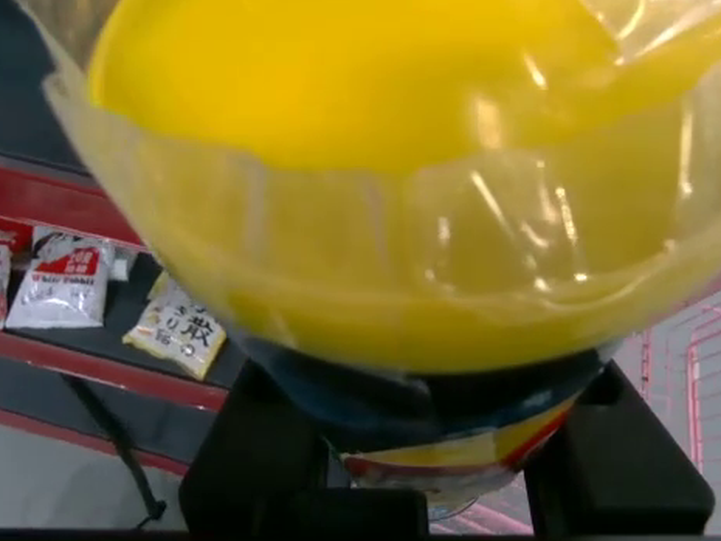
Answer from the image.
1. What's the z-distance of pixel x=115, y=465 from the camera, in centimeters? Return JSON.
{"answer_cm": 109.3}
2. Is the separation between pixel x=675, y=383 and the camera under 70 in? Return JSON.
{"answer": true}
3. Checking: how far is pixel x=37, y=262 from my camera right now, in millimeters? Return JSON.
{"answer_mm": 750}
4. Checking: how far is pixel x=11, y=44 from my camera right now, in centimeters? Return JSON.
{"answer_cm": 42.2}
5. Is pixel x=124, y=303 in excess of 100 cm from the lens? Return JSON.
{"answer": false}
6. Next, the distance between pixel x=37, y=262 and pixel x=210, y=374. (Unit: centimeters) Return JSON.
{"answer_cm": 30.8}
